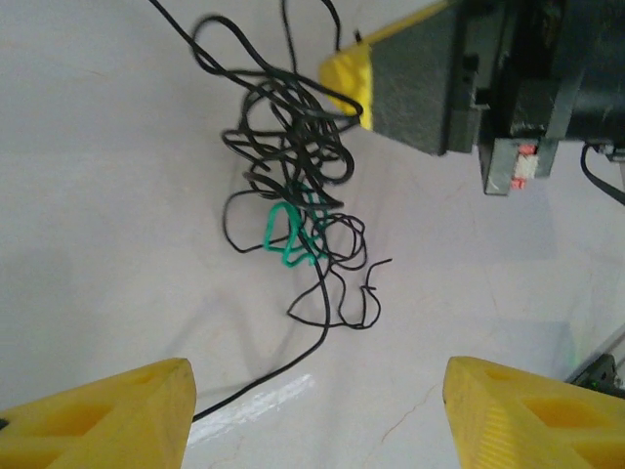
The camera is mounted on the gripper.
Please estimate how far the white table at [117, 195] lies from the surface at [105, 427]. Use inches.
5.2 inches
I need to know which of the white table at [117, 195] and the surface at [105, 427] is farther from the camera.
The white table at [117, 195] is the farther one.
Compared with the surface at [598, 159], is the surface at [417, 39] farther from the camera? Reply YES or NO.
NO
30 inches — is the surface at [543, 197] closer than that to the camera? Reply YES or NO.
YES
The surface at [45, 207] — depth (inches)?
The surface at [45, 207] sits about 6.2 inches away.
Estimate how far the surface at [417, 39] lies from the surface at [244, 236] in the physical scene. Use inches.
About 4.9 inches apart.
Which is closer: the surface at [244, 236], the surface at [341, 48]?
That would be the surface at [244, 236].
